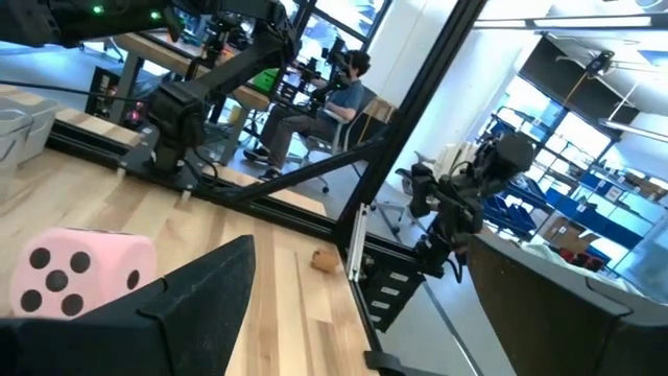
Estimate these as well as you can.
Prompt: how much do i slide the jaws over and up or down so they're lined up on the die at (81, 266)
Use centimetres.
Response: left: 21.5, down: 9.3

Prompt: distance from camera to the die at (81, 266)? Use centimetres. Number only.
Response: 26.8

